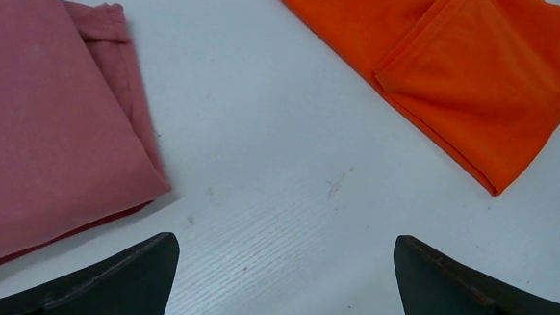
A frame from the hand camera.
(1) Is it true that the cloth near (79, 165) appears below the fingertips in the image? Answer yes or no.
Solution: No.
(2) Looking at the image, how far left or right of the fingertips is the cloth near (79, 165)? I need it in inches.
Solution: It's 6.1 in left.
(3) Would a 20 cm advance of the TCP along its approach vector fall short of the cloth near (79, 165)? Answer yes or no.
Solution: no
